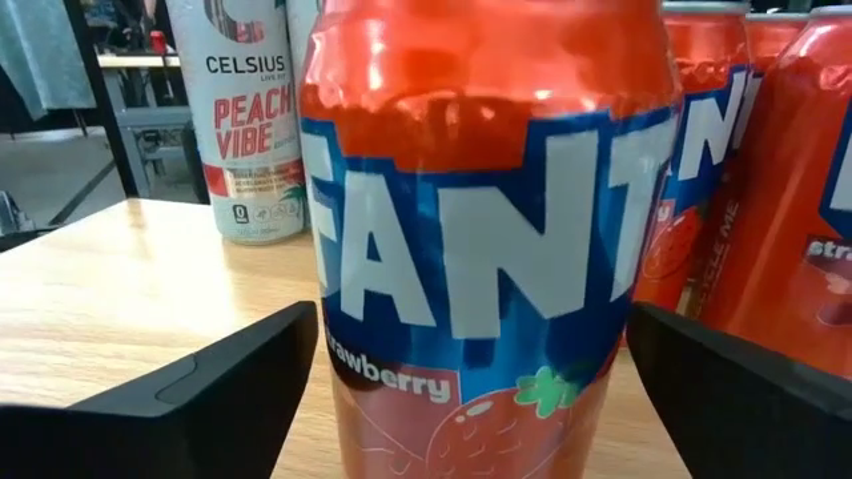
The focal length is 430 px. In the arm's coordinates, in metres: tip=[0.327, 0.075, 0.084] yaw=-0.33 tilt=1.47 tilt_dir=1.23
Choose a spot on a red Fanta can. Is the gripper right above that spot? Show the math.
Red Fanta can: at (481, 228)
Where the gripper would land: (455, 437)
Error right in the image ≈ -0.005 m, after correcting for the viewing angle (in raw pixels, the point is right of the landing spot)
Error up in the image ≈ -0.035 m, after correcting for the viewing angle (in raw pixels, the point is above the landing spot)
Image right, in the arm's axes = (cos(yaw), sin(yaw)) = (cos(-0.33), sin(-0.33)) = (0.946, -0.324)
Image up, in the arm's axes = (-sin(yaw), cos(yaw)) = (0.324, 0.946)
Move = error right × image right + error up × image up = -0.005 × (0.946, -0.324) + (-0.035) × (0.324, 0.946) = (-0.016, -0.031) m
Target = tip + move = (0.327, 0.075) + (-0.016, -0.031) = (0.311, 0.044) m
Distance to move = √((-0.016)² + (-0.031)²) = 0.035 m
Lined up (within 0.02 m)? 0.035 ≥ 0.02, so no
